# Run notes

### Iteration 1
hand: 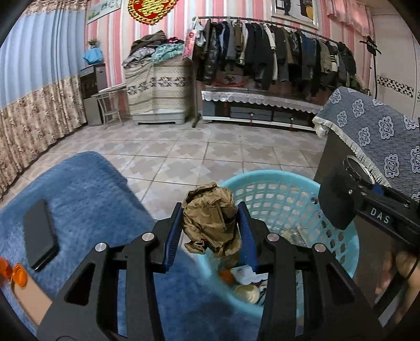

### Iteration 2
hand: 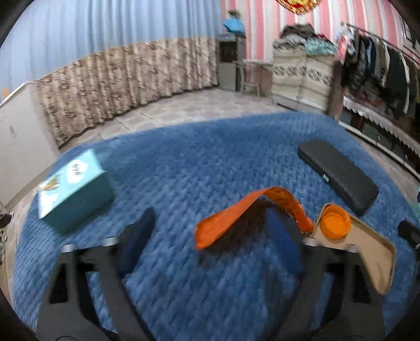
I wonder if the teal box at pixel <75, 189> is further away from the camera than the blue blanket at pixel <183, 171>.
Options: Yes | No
No
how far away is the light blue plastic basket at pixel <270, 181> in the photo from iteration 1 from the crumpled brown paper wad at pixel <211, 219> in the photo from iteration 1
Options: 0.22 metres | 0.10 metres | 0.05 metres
0.22 metres
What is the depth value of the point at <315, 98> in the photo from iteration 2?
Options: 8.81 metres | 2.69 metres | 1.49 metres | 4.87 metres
1.49 metres
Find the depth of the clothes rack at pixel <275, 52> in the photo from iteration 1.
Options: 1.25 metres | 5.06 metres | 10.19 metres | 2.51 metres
1.25 metres
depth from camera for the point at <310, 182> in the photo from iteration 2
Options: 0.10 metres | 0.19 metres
0.19 metres
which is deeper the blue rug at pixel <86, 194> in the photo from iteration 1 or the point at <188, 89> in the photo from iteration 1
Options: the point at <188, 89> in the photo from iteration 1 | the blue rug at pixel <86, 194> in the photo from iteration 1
the point at <188, 89> in the photo from iteration 1
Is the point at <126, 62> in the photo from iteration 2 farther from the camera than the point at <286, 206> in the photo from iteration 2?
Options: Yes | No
Yes
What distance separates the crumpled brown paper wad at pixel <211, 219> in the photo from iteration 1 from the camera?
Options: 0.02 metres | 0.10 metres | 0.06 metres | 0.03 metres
0.10 metres
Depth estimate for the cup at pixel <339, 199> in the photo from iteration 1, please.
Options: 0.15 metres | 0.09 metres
0.15 metres
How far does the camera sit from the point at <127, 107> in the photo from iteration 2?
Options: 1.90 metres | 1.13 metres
1.90 metres
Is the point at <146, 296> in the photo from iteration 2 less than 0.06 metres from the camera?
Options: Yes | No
No
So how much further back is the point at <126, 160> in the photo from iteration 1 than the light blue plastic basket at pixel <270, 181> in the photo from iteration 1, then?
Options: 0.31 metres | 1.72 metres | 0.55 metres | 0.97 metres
0.97 metres
